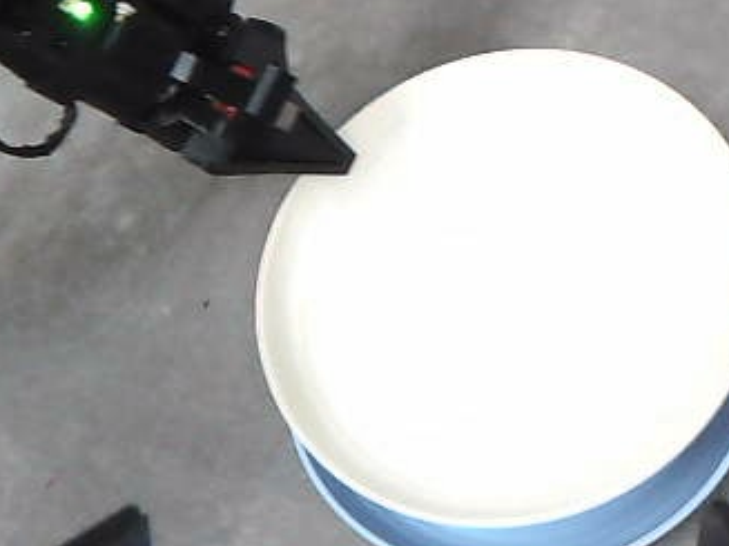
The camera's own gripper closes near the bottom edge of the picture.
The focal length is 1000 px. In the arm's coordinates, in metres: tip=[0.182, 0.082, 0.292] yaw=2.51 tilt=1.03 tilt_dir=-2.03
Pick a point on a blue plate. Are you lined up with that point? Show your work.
Blue plate: pixel (540, 544)
Going straight down, the gripper lands: below the image
Error right in the image ~ -0.023 m
Error up in the image ~ 0.104 m
Image right, in the arm's axes = (cos(yaw), sin(yaw)) = (cos(2.51), sin(2.51)) = (-0.807, 0.590)
Image up, in the arm's axes = (-sin(yaw), cos(yaw)) = (-0.590, -0.807)
Move = error right * image right + error up * image up = -0.023 * (-0.807, 0.590) + 0.104 * (-0.590, -0.807) = (-0.043, -0.097) m
Goal = tip + move = (0.182, 0.082) + (-0.043, -0.097) = (0.139, -0.015) m
Distance to move = sqrt((-0.043)**2 + (-0.097)**2) = 0.106 m
Lined up (within 0.02 m)? 0.106 >= 0.02, so no
